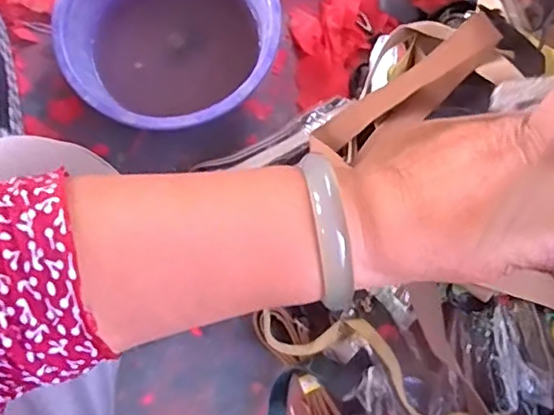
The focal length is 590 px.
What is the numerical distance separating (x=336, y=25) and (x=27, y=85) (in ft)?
1.52

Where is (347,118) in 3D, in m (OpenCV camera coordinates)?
(0.086, -0.108, 0.704)

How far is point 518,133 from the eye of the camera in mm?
253

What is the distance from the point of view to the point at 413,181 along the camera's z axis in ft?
0.87

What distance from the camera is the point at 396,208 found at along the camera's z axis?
260 mm

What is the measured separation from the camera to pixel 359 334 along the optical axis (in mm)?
698

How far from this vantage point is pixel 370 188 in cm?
26.5

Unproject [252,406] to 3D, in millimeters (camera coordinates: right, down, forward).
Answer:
(-30, 258, 781)

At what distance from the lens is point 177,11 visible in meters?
0.86

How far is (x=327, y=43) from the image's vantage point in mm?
858

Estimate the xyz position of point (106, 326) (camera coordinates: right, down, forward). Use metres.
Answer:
(-0.075, 0.052, 0.269)

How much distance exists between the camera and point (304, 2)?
893 millimetres

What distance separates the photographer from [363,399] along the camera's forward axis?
700 mm
